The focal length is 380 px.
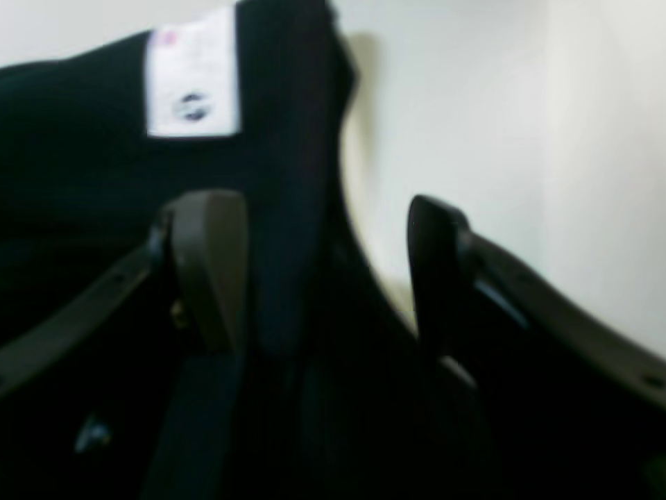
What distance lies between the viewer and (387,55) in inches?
7.35

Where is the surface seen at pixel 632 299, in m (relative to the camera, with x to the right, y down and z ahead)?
(0.131, 0.022, 0.168)

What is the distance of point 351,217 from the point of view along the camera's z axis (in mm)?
160

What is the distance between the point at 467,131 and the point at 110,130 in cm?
15.4

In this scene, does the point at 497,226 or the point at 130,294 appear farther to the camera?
the point at 497,226

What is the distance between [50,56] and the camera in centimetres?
17.2

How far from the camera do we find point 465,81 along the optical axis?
0.613 feet

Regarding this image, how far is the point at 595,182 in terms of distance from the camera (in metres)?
0.180

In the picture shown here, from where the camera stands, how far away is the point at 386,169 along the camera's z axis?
0.172 meters

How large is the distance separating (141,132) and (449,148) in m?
0.132

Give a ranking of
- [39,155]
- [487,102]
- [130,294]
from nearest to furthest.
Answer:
[130,294] → [39,155] → [487,102]

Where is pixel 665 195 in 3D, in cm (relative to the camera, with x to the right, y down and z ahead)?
(15.8, -2.6, 18.2)

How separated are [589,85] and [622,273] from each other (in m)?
0.096

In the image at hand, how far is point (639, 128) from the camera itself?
0.622 ft

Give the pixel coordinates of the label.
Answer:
[193, 72]

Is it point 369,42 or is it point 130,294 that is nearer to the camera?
point 130,294

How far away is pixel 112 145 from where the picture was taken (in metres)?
0.146

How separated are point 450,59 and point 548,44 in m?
0.054
